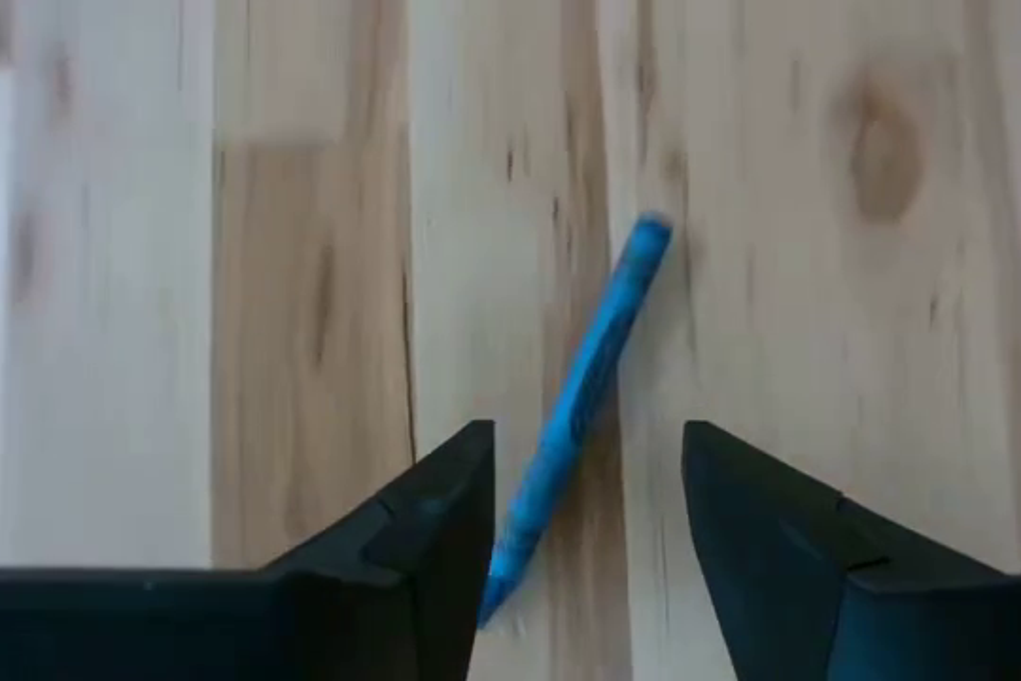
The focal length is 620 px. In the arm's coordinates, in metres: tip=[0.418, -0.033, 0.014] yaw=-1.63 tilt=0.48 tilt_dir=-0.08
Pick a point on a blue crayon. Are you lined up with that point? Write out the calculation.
Blue crayon: pixel (577, 405)
Where the gripper would land: (587, 448)
Error right in the picture ≈ -0.002 m
Error up in the picture ≈ 0.009 m
Picture right, in the arm's axes = (cos(yaw), sin(yaw)) = (cos(-1.63), sin(-1.63)) = (-0.059, -0.998)
Picture up, in the arm's axes = (-sin(yaw), cos(yaw)) = (0.998, -0.059)
Move = error right * picture right + error up * picture up = -0.002 * (-0.059, -0.998) + 0.009 * (0.998, -0.059) = (0.009, 0.001) m
Target = tip + move = (0.418, -0.033) + (0.009, 0.001) = (0.427, -0.032) m
Length of the move = sqrt(0.009^2 + 0.001^2) = 0.009 m
Lined up (within 0.02 m)? 0.009 < 0.02, so yes
